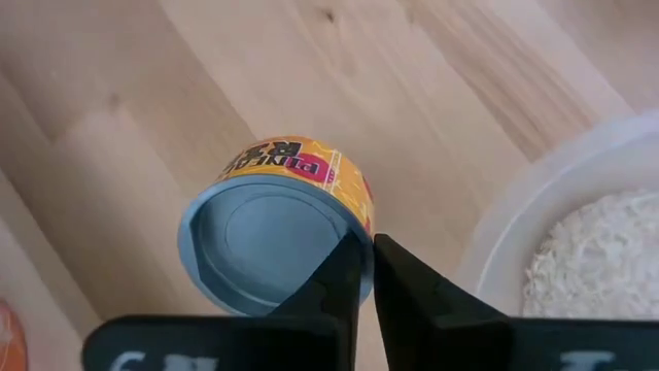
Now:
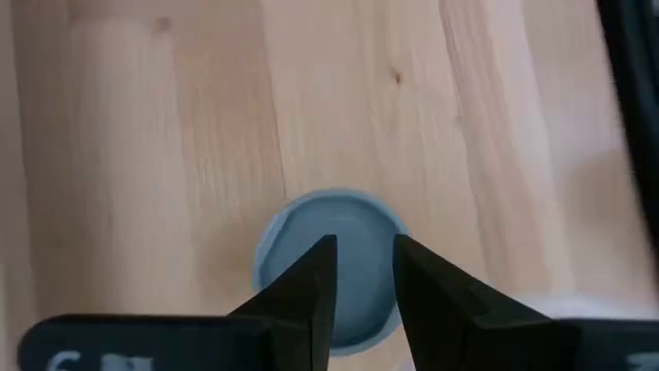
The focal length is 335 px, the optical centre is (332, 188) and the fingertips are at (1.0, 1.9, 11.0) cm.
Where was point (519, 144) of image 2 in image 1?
[489, 3]
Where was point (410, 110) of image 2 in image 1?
[358, 39]
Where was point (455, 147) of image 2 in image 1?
[423, 47]
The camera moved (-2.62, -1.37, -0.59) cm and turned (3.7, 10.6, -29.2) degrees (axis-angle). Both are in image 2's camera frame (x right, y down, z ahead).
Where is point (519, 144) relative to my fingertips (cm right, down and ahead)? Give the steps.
Match in image 1: (489, 3)
Lens distortion: small
Without the rotation = (489, 3) rotated by (-3.7, -10.6, 29.2) degrees = (474, 117)
Parallax in x = 474 - 519 = -45 px
Pixels from centre = 474 - 332 = 142 px
Depth = (focal length * move right - pixels from centre * move ahead) / parallax = (335 * (-2.62) - 142 * (-0.59)) / (-45) = (-877.7 - (-83.78)) / (-45) = -793.92 / (-45) = 17.6 cm
Right of the camera = (x - centre x) * depth / focal length = (519 - 332) * 17.6 / 335 = 9.8 cm
Down from the camera = (y - centre y) * depth / focal length = (144 - 188) * 17.6 / 335 = -2.3 cm
From the fingertips = (right, down, depth) - fingertips = (9.8, -2.3, 17.6) - (1.0, 1.9, 11.0) = (8.8, -4.2, 6.6) cm
Is that point where the fingertips would close? no
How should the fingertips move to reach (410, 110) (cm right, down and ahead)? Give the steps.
Match in image 1: (358, 39)
Lens distortion: small
Without the rotation = (358, 39) rotated by (-3.7, -10.6, 29.2) degrees = (360, 81)
Parallax in x = 360 - 410 = -50 px
Pixels from centre = 360 - 332 = 28 px
Depth = (focal length * move right - pixels from centre * move ahead) / parallax = (335 * (-2.62) - 28 * (-0.59)) / (-50) = (-877.7 - (-16.52)) / (-50) = -861.18 / (-50) = 17.2 cm
Right of the camera = (x - centre x) * depth / focal length = (410 - 332) * 17.2 / 335 = 4.0 cm
Down from the camera = (y - centre y) * depth / focal length = (110 - 188) * 17.2 / 335 = -4.0 cm
From the fingertips = (right, down, depth) - fingertips = (4.0, -4.0, 17.2) - (1.0, 1.9, 11.0) = (3.0, -5.9, 6.2) cm
Is that point where the fingertips would close? no
